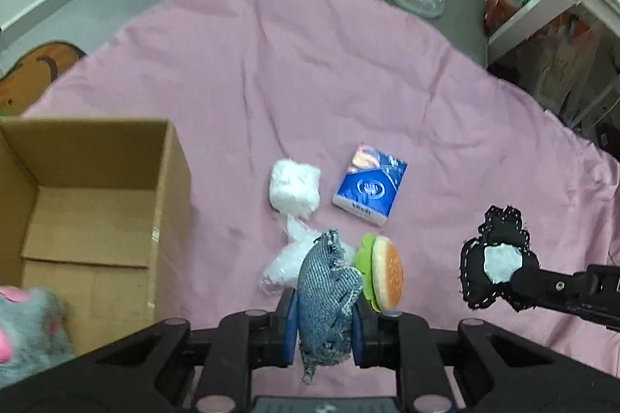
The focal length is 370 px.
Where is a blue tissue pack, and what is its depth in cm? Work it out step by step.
Location: (371, 183)
Endpoints: (345, 173), (395, 195)
Span in pixels = sqrt((395 - 345)^2 + (195 - 173)^2) = 55 px
Real span ≈ 5.0 cm
Depth = focal length * real span / span in pixels = 370 * 5.0 / 55 = 33.6 cm
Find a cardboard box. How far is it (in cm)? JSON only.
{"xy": [78, 208], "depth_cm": 26.1}
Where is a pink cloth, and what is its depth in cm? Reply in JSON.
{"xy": [266, 64], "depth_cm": 38.7}
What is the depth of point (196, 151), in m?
0.32
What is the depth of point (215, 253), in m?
0.28
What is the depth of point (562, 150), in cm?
46.2
